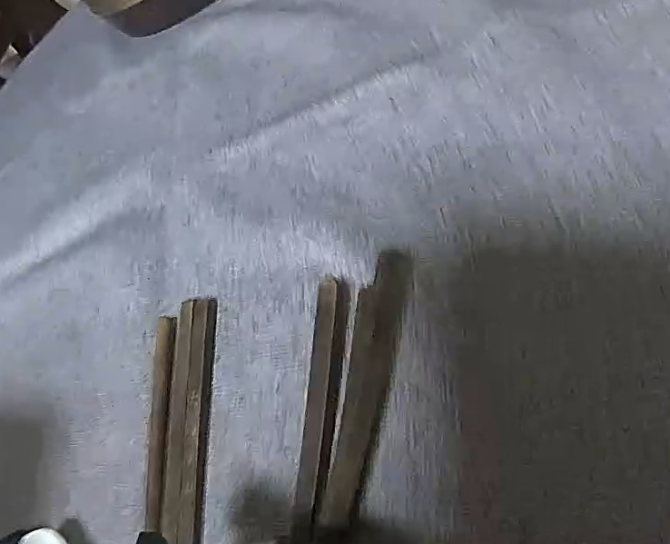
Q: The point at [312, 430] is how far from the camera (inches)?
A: 6 in
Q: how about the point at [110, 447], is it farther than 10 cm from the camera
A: yes
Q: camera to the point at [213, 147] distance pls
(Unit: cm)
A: 24 cm
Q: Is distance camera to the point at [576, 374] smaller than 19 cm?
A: yes
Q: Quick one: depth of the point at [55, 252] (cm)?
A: 27 cm
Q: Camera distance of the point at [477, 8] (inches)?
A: 8 in
